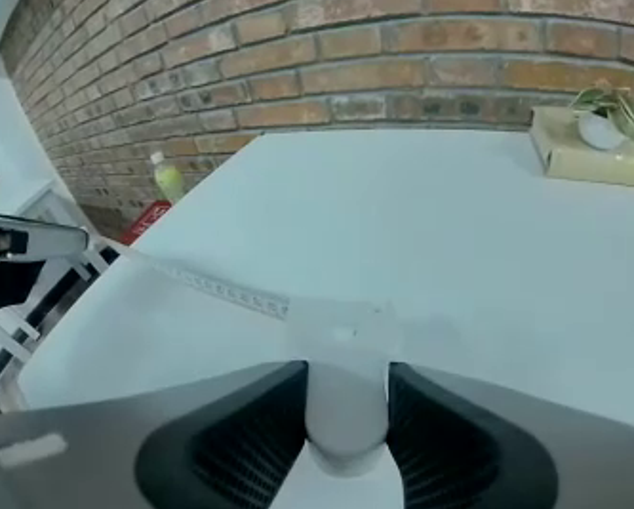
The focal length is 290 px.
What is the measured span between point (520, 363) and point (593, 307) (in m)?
0.08

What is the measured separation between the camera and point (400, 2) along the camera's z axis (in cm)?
32.3

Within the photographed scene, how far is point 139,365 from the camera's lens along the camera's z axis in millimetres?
245

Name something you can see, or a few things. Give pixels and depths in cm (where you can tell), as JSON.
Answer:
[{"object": "white case", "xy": [345, 405], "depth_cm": 10.7}, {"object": "tape", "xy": [219, 286]}]

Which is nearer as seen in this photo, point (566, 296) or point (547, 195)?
point (566, 296)

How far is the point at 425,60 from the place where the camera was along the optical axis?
36.9 cm

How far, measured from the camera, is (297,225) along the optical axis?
33.2 cm

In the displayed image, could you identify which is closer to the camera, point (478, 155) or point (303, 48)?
point (478, 155)

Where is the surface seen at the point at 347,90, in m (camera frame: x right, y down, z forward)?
(0.049, -0.289, 0.459)

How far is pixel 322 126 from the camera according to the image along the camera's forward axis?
53.2 cm

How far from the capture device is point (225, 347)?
0.24 m

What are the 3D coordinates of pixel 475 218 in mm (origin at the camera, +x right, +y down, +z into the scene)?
(163, -36, 268)

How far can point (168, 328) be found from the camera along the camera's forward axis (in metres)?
0.27

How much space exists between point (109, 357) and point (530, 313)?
1.250ft

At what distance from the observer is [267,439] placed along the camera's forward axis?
9.2 cm

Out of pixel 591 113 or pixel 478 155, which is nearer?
pixel 591 113

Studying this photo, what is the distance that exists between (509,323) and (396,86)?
0.41 metres

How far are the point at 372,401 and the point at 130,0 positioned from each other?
87.7 cm
